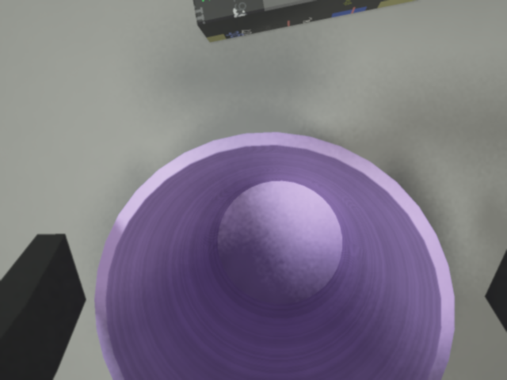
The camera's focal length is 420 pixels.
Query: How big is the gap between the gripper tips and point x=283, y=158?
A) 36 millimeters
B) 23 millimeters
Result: A
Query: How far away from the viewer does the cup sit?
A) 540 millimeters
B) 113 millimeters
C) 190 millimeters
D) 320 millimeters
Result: C
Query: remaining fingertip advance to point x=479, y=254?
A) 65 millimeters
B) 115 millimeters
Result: A
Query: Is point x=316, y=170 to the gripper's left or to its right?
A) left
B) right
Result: B
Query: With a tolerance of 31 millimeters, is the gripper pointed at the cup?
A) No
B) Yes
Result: A
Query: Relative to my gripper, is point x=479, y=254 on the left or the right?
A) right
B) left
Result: A
